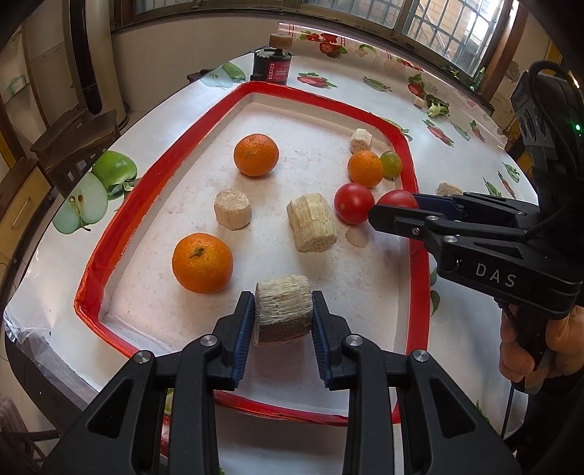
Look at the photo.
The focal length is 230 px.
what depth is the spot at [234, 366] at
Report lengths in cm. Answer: about 6.9 centimetres
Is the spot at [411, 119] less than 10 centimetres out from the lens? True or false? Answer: false
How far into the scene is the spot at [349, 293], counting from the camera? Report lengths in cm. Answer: about 14.4 centimetres
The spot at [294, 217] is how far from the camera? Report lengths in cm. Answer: about 14.8 centimetres
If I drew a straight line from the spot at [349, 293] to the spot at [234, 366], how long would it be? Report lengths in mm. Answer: about 98 millimetres
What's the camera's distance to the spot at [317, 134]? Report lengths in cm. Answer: about 23.1 centimetres
